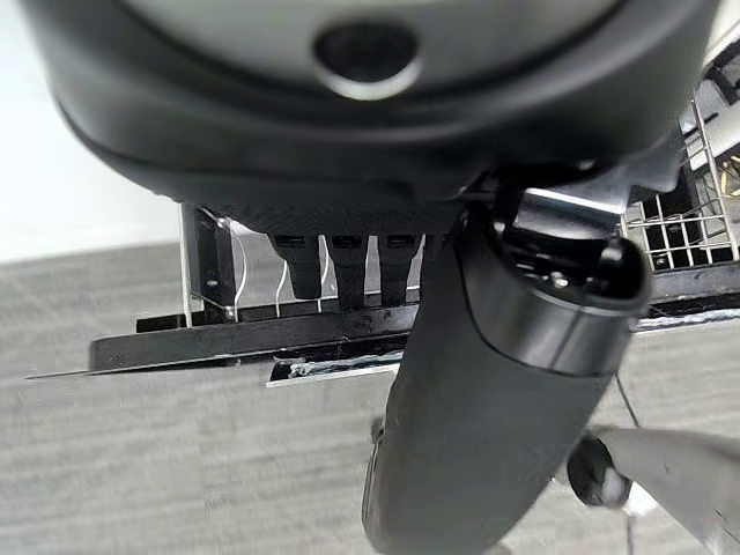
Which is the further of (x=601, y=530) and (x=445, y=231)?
(x=601, y=530)

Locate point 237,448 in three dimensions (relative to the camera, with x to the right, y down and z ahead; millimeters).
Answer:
(-324, 342, 765)

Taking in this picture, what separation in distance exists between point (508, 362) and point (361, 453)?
791 mm

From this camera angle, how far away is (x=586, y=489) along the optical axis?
1.462 feet

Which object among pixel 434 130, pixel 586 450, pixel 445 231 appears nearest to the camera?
pixel 434 130

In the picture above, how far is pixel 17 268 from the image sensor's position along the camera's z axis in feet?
2.573

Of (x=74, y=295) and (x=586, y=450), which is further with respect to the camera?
(x=74, y=295)

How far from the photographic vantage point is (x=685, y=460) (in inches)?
13.44

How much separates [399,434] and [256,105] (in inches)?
3.24

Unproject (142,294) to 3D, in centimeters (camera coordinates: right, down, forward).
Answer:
(-54.7, 0.5, 78.7)

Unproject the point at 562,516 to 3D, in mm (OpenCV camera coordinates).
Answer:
(405, 514, 797)

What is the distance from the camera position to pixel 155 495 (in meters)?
0.754

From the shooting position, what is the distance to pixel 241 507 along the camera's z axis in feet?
2.486

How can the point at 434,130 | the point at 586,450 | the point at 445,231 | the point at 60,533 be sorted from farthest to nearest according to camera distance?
the point at 60,533, the point at 586,450, the point at 445,231, the point at 434,130

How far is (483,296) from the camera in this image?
6.3 cm

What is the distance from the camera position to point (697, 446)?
341 mm

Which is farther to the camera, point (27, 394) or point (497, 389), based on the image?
point (27, 394)

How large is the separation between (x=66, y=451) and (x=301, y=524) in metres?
0.537

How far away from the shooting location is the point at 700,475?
32.3 cm

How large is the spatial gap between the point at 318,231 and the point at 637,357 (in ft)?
3.169

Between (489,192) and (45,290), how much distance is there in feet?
3.492

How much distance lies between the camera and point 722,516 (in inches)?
11.79

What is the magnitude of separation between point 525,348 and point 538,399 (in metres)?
0.012
